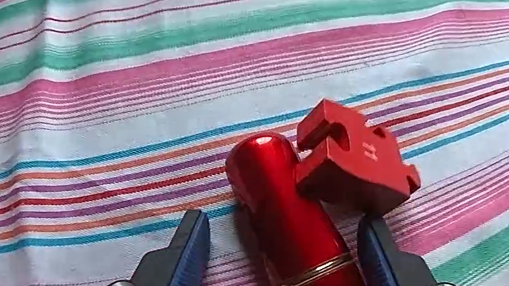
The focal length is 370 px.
Input: In photo terms, if a rope tied to the red notched block at pixel x=355, y=160 is pulled leftwards, does the red notched block at pixel x=355, y=160 move toward the centre or away from the centre?
Output: toward the centre
Input: Cropping slivers off the image's upper edge, which object is lost sooner, the red notched block at pixel x=355, y=160 or the shiny red cylinder at pixel x=297, y=238?
Output: the red notched block
